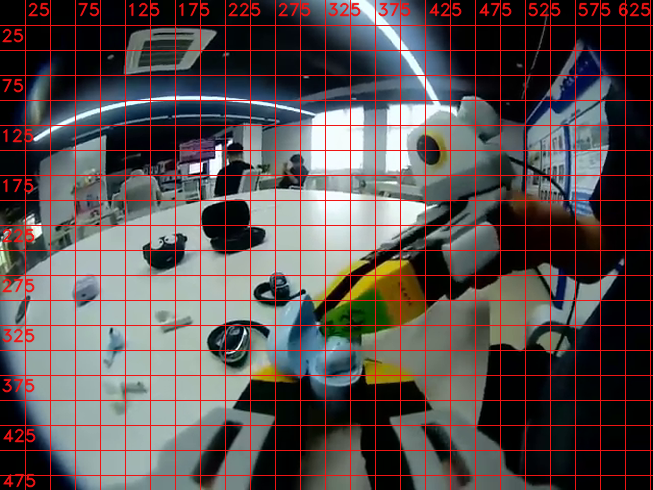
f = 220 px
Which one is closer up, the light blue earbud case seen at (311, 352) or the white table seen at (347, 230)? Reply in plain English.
The light blue earbud case, by the look of it.
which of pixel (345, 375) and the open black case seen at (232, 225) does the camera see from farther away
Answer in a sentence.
The open black case seen at (232, 225) is farther.
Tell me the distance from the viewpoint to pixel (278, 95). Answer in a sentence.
The camera is 3528 mm from pixel (278, 95).
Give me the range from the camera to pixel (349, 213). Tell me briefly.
Roughly 526 mm from the viewpoint.
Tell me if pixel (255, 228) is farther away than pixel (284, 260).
Yes
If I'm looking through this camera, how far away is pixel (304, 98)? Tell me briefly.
Close to 3860 mm.
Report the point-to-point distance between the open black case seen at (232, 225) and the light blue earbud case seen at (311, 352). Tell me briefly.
Looks like 295 mm.
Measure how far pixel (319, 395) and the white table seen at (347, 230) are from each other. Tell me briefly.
Best guess: 337 mm.
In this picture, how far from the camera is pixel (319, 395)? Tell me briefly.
Looks like 77 mm.
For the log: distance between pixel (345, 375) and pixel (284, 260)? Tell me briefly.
204 mm or so.
